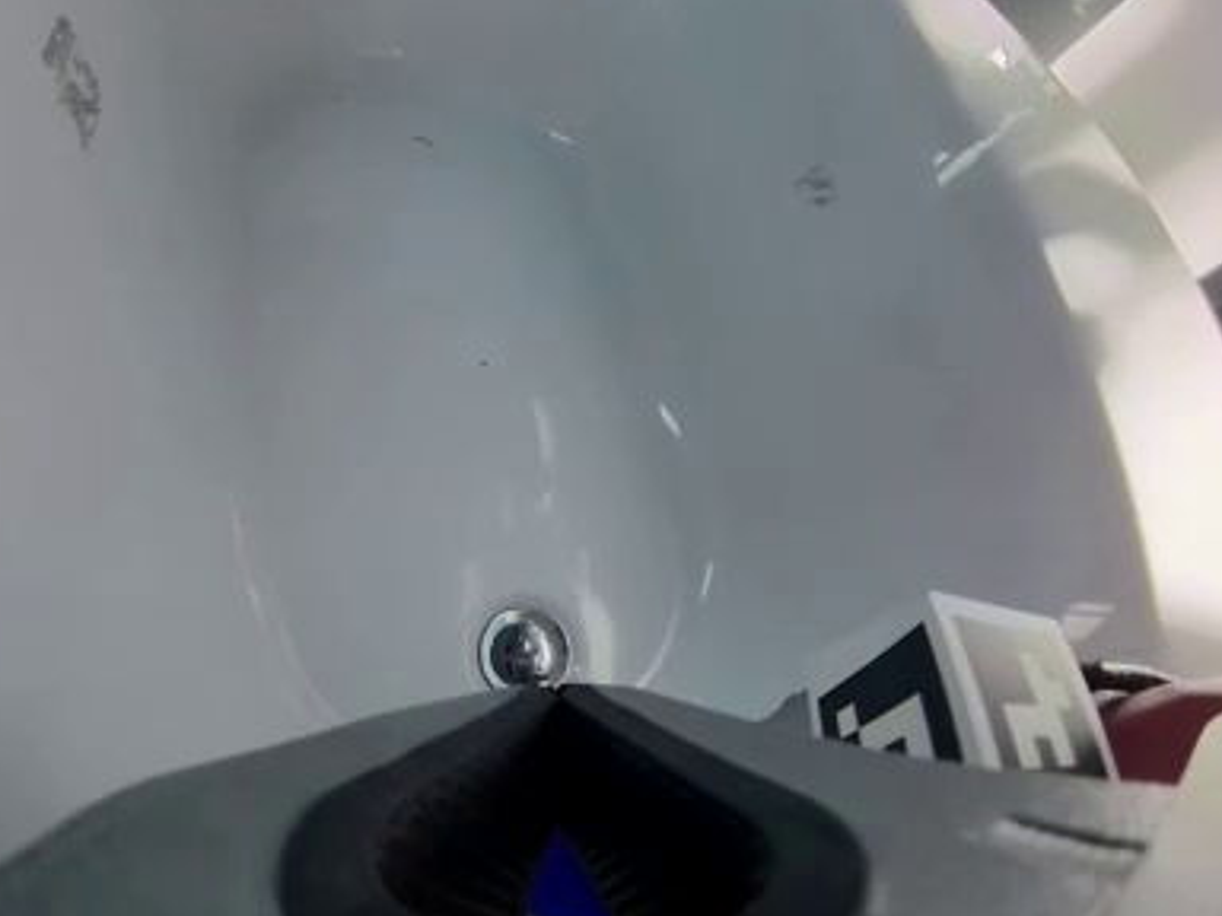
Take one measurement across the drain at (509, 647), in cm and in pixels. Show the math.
True size ≈ 6.5 cm
Edge pixels: (478, 647), (568, 647)
Size in the image = 568 - 478 = 90 px
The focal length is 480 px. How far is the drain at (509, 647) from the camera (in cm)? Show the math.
Distance = focal length · true size / size in the image = 480 · 6.5 / 90 = 34.7 cm
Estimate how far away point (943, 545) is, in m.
0.269
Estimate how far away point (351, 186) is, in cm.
41.8
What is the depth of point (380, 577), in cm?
31.0
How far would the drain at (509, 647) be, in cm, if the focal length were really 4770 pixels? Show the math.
Distance = focal length · true size / size in the image = 4770 · 6.5 / 90 = 344.5 cm
